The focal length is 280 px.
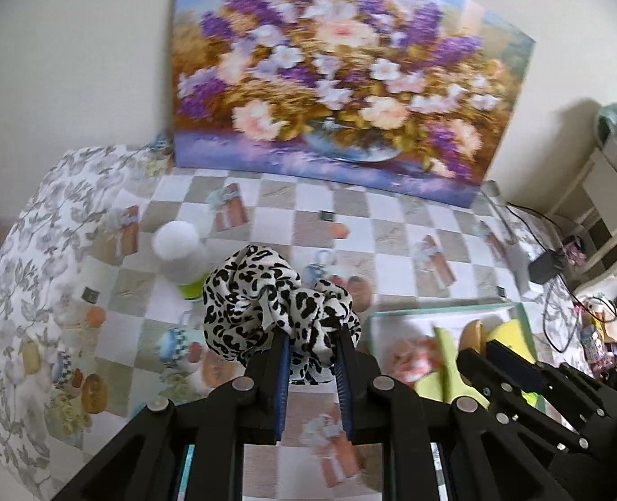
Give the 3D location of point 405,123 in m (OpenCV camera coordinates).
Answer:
(0.160, -0.211, 0.403)

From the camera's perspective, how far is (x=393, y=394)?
7.0 cm

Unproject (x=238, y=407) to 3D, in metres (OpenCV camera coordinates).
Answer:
(-0.020, 0.044, 0.066)

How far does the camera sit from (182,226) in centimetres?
26.7

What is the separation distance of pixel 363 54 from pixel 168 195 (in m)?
0.384

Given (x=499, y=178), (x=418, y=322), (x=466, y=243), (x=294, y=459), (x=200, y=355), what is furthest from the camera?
(x=499, y=178)

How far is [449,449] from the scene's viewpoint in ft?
0.182

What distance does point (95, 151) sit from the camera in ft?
1.539

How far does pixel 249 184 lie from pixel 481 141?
16.91 inches

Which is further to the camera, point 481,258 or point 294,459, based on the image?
point 481,258

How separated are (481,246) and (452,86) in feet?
0.964

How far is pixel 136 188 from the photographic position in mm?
401

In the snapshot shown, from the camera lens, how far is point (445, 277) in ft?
1.308

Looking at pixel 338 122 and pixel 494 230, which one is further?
pixel 494 230

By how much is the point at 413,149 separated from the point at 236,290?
1.387ft

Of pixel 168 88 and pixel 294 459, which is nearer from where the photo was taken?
pixel 294 459

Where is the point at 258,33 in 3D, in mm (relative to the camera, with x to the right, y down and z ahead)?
(-73, -319, 307)

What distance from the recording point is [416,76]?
346 millimetres

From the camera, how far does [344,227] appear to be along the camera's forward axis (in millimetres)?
425

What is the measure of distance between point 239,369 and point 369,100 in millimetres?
420

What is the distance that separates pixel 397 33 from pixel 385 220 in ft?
1.011

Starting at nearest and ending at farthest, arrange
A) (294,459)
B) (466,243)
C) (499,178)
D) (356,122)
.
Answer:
1. (294,459)
2. (356,122)
3. (466,243)
4. (499,178)

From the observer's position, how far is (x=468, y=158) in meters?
0.435
